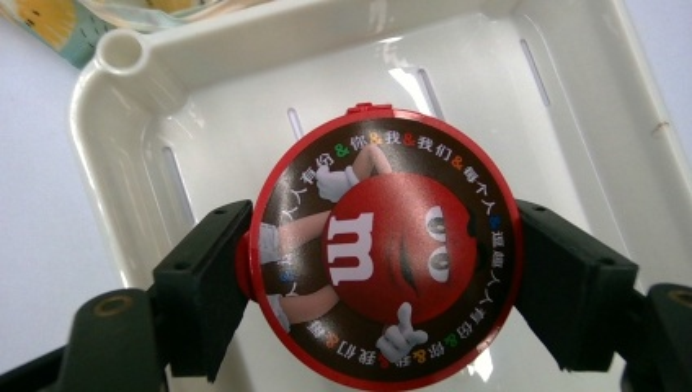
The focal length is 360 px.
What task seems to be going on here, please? A gripper seems to be picking up or putting down a round candy container over a white tray.
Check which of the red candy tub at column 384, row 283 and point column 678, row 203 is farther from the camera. point column 678, row 203
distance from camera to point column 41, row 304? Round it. 14 cm
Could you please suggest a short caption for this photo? Gripper holding a round M&M's container
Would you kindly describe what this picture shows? Two black gripper fingers hold a round red container, decorated with a red M&M's character and Chinese text, above a white plastic tray on a pale surface, with part of a colourful patterned item at the top left.
